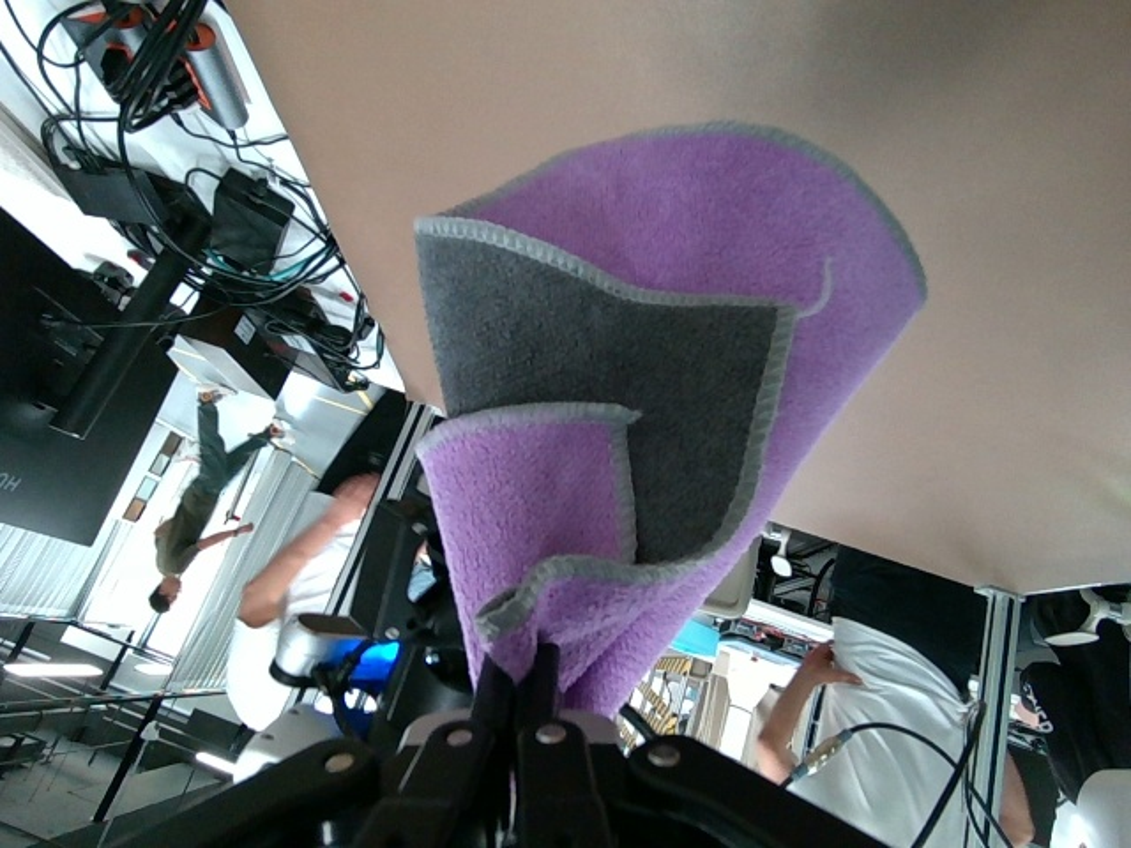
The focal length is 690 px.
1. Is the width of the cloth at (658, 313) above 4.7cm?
yes
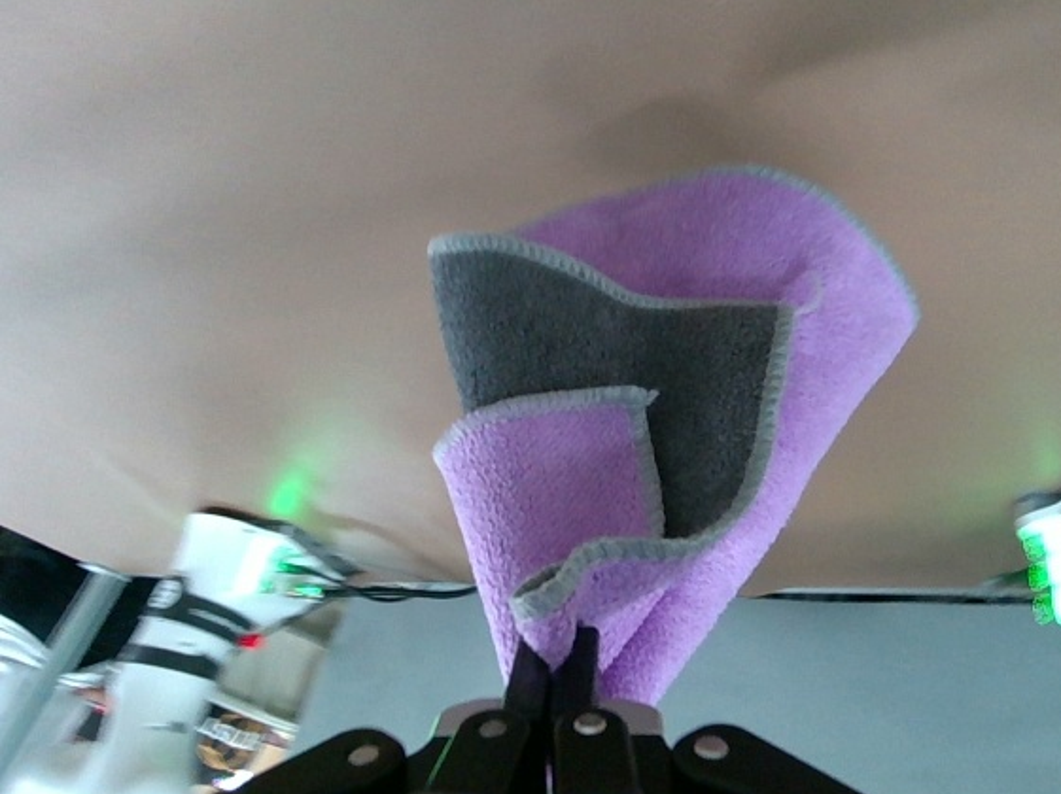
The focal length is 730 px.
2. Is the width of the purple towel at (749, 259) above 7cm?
yes
